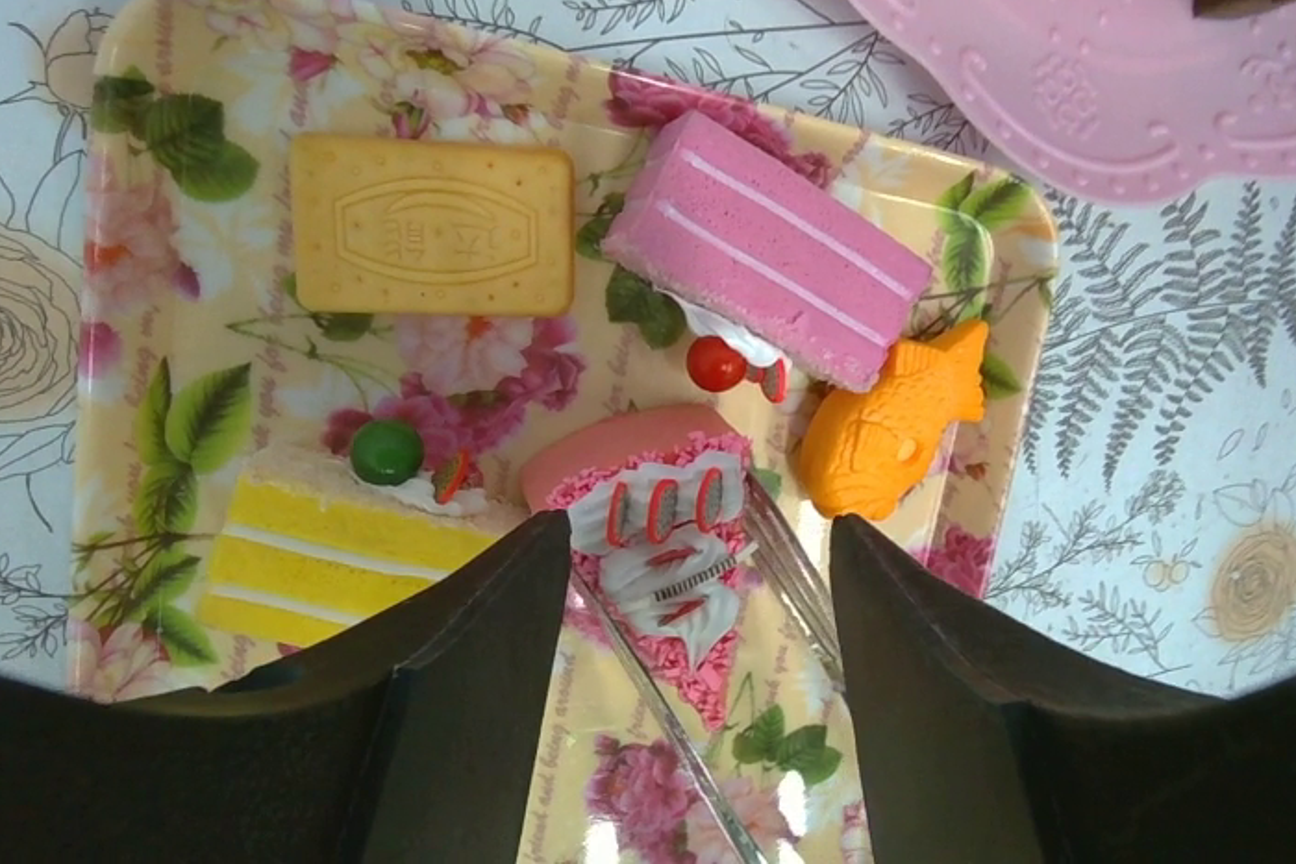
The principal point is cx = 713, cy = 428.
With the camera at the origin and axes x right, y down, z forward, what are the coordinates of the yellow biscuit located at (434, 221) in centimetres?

(-5.8, -4.3, 16.4)

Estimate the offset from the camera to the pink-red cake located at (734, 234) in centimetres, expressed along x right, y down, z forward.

(0.4, -4.0, 16.5)

